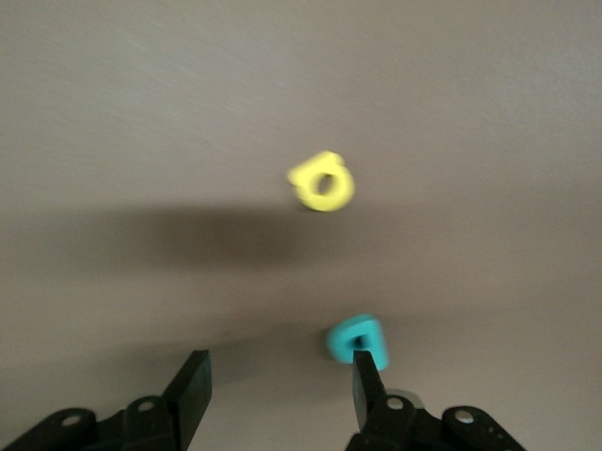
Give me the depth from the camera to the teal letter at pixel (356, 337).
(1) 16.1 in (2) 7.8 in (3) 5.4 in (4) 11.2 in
2
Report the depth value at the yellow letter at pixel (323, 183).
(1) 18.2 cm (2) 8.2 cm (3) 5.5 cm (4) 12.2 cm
1
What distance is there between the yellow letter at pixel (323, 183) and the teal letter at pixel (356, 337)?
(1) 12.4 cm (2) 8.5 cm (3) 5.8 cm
2
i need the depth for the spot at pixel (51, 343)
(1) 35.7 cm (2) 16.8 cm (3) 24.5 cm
2
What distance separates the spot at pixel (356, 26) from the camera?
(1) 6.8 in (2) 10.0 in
1
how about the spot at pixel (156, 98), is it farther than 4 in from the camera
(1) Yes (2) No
1
